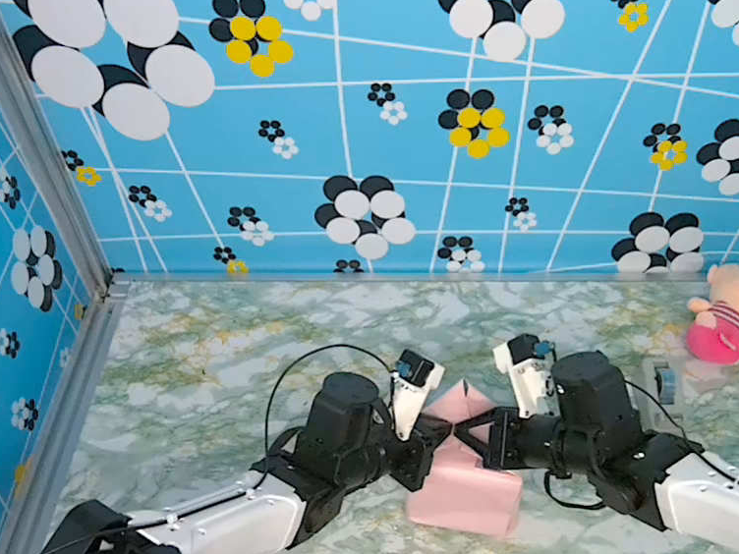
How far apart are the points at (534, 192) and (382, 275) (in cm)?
30.0
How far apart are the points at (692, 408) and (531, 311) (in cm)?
28.6
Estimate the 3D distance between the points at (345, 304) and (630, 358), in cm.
46.3
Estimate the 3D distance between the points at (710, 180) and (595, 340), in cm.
30.4
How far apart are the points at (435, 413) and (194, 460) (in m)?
0.365
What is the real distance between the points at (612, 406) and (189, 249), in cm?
82.1
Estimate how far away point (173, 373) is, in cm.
110.6
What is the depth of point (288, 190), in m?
1.132
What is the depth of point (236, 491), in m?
0.607
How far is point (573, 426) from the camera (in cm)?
70.9
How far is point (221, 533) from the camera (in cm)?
55.9
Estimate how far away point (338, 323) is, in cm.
117.2
